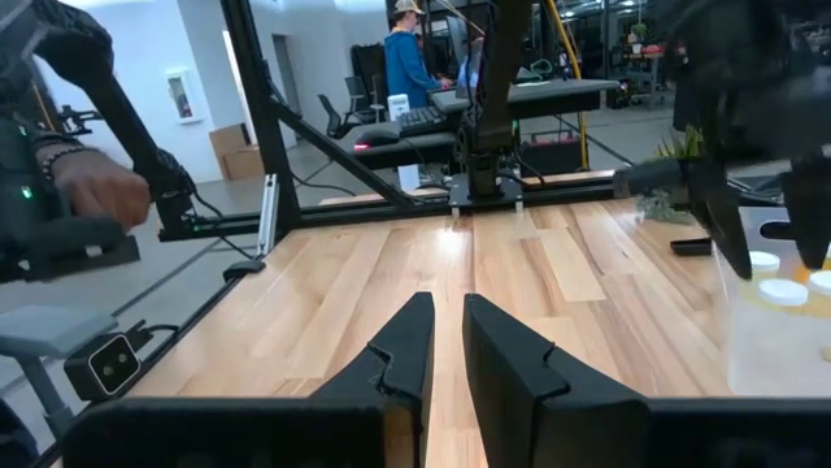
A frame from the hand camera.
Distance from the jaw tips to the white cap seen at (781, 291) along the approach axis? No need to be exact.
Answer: 16 centimetres
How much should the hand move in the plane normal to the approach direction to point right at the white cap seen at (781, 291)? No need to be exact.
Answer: right by 25 centimetres / down by 8 centimetres
